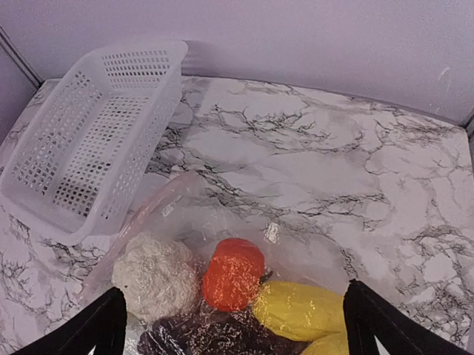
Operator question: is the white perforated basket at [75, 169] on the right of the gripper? no
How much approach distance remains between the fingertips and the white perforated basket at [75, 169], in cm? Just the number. 32.1
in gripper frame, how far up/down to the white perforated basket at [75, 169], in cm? down by 8.5
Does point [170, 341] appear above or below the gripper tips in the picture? below
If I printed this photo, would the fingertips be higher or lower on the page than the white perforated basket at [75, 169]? lower
